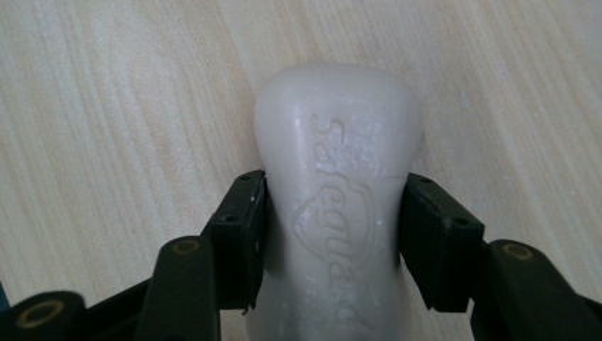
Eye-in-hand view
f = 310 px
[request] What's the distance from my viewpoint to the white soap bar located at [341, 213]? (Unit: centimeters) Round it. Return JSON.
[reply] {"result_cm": 7}
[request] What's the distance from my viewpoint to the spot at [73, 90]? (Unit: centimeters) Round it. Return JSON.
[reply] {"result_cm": 11}
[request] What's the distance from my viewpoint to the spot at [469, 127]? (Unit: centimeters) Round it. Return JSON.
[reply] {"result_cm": 12}
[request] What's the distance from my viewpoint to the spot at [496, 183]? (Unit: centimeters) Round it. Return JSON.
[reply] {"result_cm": 12}
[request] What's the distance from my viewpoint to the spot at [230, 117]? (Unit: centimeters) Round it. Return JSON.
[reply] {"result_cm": 11}
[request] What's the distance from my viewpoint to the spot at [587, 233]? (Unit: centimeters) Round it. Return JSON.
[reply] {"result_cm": 12}
